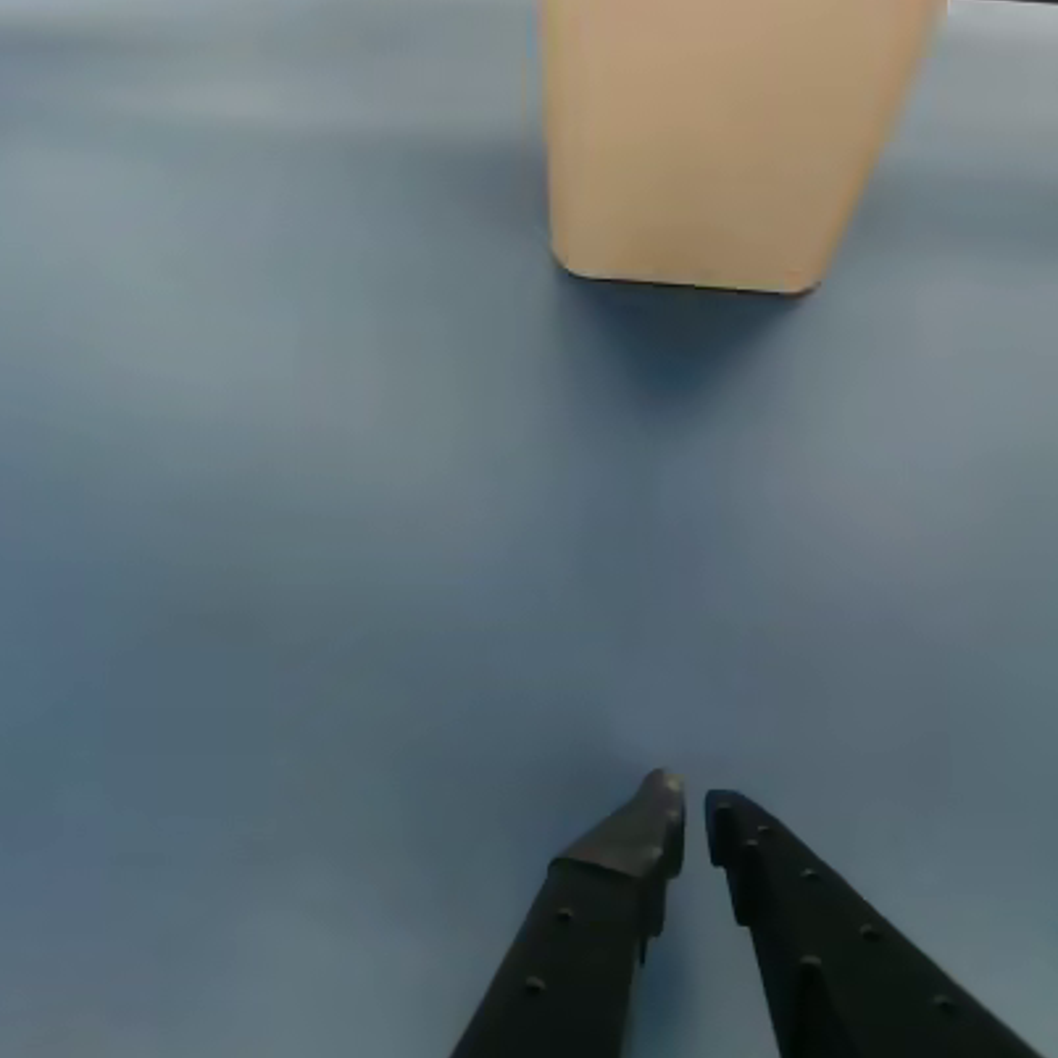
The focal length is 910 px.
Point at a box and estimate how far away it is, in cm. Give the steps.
Pixel: (730, 132)
Endpoints: (546, 134), (890, 134)
Size in pixels = 890 - 546 = 344 px
True size ≈ 6.4 cm
Depth = focal length · true size / size in pixels = 910 · 6.4 / 344 = 16.9 cm
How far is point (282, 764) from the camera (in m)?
0.16
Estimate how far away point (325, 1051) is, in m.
0.14
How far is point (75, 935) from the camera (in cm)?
15.0
